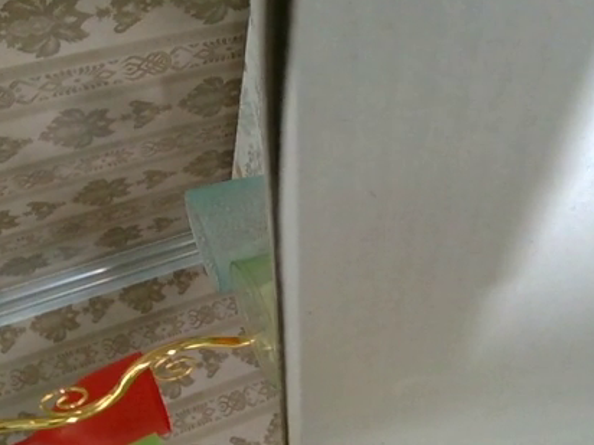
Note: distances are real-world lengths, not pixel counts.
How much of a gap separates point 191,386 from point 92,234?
267mm

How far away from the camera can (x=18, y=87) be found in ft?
1.53

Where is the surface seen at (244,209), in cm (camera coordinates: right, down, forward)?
(-3.5, -0.8, 37.9)

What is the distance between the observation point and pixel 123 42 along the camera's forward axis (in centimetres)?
46.9

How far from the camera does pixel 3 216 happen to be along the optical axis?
25.06 inches

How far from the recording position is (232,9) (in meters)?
0.48

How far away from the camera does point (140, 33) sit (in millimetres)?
468

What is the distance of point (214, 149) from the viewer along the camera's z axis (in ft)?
2.25

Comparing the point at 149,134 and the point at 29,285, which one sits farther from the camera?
the point at 29,285

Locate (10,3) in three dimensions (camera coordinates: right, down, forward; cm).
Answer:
(-19.7, -15.0, 39.4)

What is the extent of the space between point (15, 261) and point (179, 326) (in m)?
0.25

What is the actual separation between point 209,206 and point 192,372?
53.0 cm

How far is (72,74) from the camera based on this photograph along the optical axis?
1.573 ft

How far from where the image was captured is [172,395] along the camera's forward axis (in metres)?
0.82

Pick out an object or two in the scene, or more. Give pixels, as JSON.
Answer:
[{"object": "box", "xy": [473, 183]}]

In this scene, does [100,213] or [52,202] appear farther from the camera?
[100,213]

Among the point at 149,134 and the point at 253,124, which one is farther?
the point at 149,134

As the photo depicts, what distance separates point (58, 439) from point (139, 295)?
15.95 inches
